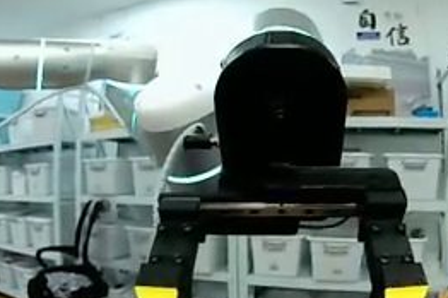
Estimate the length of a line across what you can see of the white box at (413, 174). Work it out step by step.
Real span ≈ 22.4 cm
Edge pixels: (413, 154), (413, 199)
Apparent span = 199 − 154 = 45 px
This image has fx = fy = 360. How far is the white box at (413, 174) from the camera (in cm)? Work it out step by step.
Depth = focal length × real span / apparent span = 360 × 22.4 / 45 = 179.2 cm
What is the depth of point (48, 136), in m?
2.246
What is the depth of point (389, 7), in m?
2.173
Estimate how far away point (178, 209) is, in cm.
18.3
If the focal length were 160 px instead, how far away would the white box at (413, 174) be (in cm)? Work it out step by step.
Depth = focal length × real span / apparent span = 160 × 22.4 / 45 = 79.6 cm
